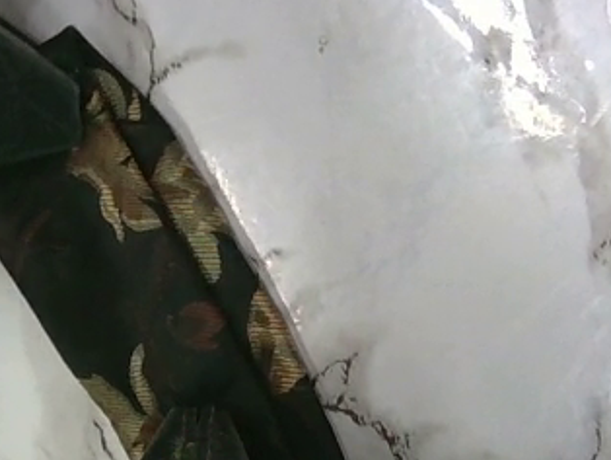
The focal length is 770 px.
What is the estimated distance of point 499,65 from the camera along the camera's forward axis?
0.450ft

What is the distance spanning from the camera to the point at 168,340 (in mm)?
145

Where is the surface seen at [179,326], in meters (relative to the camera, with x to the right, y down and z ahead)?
(-0.024, 0.018, 0.144)

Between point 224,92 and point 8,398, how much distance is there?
0.083m

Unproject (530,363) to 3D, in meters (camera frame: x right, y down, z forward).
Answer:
(0.040, 0.024, 0.137)

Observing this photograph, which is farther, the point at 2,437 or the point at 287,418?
the point at 2,437

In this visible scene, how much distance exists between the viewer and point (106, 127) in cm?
14.9

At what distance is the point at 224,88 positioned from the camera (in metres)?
0.149

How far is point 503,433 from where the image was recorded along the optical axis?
139 millimetres

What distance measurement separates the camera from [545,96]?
13.6 centimetres

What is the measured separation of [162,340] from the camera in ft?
0.475

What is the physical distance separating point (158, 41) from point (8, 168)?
0.127 feet

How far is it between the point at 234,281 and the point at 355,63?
0.045 meters

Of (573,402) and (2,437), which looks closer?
(573,402)

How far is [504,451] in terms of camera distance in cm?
13.9

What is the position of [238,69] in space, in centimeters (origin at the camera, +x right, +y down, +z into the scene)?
(-1.3, -3.0, 14.8)

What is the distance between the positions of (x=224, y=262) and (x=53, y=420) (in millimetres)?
56

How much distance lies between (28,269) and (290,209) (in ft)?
0.181

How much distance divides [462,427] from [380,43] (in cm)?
7.1

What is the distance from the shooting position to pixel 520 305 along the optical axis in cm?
13.7
